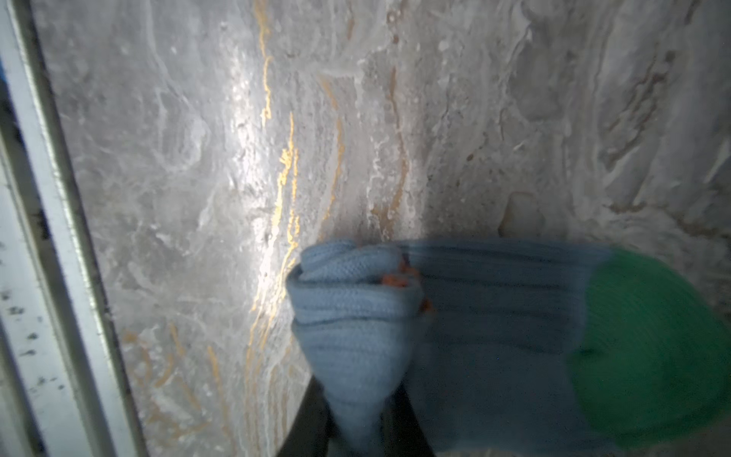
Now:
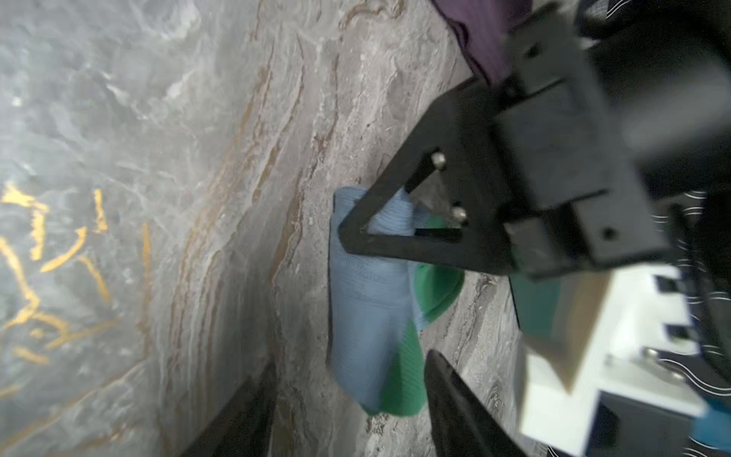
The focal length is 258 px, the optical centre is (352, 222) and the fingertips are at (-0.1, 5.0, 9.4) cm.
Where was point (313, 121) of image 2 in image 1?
[366, 189]
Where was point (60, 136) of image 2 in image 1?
[139, 287]
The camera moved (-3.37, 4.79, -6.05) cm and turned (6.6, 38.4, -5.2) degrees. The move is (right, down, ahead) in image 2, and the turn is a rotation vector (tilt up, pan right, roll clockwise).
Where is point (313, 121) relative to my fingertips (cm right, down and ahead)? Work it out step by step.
In image 1: (366, 189)
Lens distortion: small
With the camera's turn undone = (366, 189) rotated by (-6.6, -38.4, 5.2) degrees = (173, 209)
Parallax in x = 173 - 313 = -140 px
Pixels from centre = 173 - 352 = -179 px
Depth = (focal length * move right - pixels from centre * move ahead) / parallax = (258 * (-3.37) - (-179) * (-6.05)) / (-140) = (-869.46 - 1082.95) / (-140) = -1952.41 / (-140) = 13.9 cm
Right of the camera ≈ -2.1 cm
Down from the camera ≈ -5.1 cm
Offset = (right, down, depth) - fingertips = (-2.1, -5.1, 13.9) - (-0.1, 5.0, 9.4) = (-2.0, -10.1, 4.5) cm
If I closed now, would that point be between the fingertips? no
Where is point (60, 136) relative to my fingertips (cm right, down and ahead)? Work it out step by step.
In image 1: (139, 287)
Lens distortion: small
With the camera's turn undone = (139, 287) rotated by (-6.6, -38.4, 5.2) degrees = (-1042, 469)
Parallax in x = -1042 - 60 = -1102 px
Pixels from centre = -1042 - 352 = -1394 px
Depth = (focal length * move right - pixels from centre * move ahead) / parallax = (258 * (-3.37) - (-1394) * (-6.05)) / (-1102) = (-869.46 - 8433.7) / (-1102) = -9303.16 / (-1102) = 8.4 cm
Right of the camera ≈ -9.6 cm
Down from the camera ≈ -2.6 cm
Offset = (right, down, depth) - fingertips = (-9.6, -2.6, 8.4) - (-0.1, 5.0, 9.4) = (-9.5, -7.6, -1.0) cm
If I closed now, would that point be between the fingertips? no
